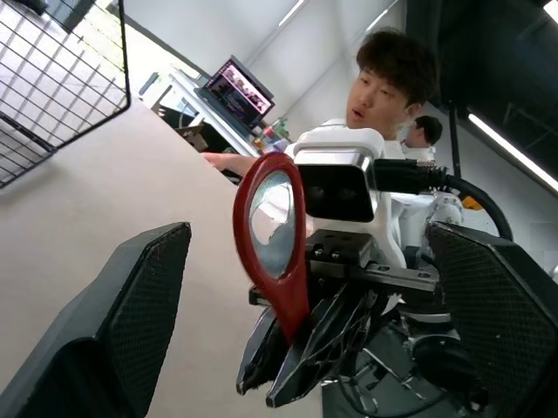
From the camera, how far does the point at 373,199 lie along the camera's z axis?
169 mm

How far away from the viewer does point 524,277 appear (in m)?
0.066

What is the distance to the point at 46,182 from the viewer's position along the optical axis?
0.245m

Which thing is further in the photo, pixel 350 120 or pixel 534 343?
pixel 350 120

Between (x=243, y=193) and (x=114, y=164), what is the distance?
287mm

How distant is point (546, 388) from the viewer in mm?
60

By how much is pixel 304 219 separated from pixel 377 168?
0.057m

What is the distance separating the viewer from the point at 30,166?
0.244m

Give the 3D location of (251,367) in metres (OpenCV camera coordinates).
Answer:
(-0.010, 0.058, 0.126)

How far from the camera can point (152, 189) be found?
1.188 ft

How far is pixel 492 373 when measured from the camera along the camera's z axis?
0.071m

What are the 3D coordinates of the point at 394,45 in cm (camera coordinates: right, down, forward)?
(27.7, -39.7, 83.0)

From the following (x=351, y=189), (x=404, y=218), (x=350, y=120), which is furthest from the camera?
(x=350, y=120)

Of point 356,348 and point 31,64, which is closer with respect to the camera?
point 356,348

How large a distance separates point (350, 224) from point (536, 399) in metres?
0.135

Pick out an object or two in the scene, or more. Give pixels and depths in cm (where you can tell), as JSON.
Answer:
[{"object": "ring", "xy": [273, 223]}, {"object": "person", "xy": [392, 83], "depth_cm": 84.6}]

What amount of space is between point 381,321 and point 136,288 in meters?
0.148

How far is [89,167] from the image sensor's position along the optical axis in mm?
296
